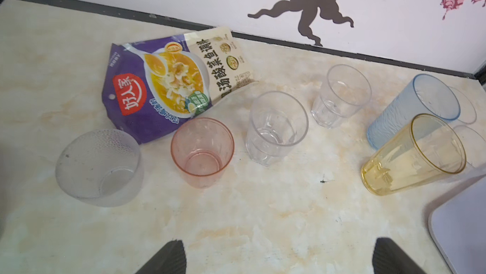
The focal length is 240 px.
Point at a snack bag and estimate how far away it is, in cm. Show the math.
Location: (169, 76)
Edge pixels: (102, 97), (252, 74)
Apparent span = √((252 - 102)² + (97 - 74)²) = 152 px
Physical span ≈ 23.5 cm
Distance from the camera = focal length · physical span / apparent span = 240 · 23.5 / 152 = 37.1 cm
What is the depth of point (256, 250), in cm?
31.6
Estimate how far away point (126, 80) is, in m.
0.38
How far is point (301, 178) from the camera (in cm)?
38.6
